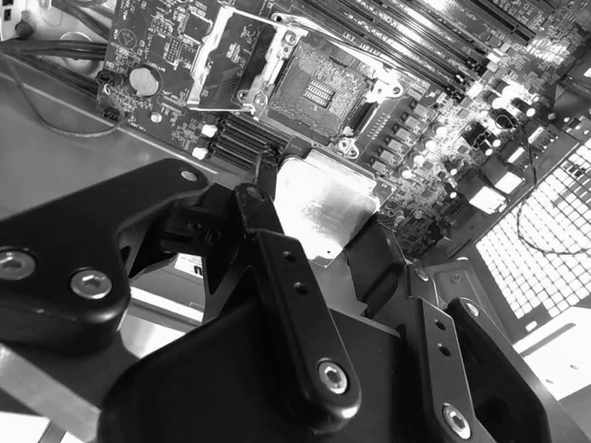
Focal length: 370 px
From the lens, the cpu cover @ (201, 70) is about 20.0 cm away.
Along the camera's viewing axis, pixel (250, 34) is 24.0 cm out.
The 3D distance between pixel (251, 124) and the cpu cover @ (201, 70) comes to 7.7 cm.
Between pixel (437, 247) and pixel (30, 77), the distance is 34.6 cm.
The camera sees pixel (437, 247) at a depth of 32.1 cm.
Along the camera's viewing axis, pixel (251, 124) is 27.4 cm out.
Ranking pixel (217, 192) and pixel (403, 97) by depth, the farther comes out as pixel (403, 97).
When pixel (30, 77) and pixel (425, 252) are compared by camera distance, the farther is pixel (425, 252).
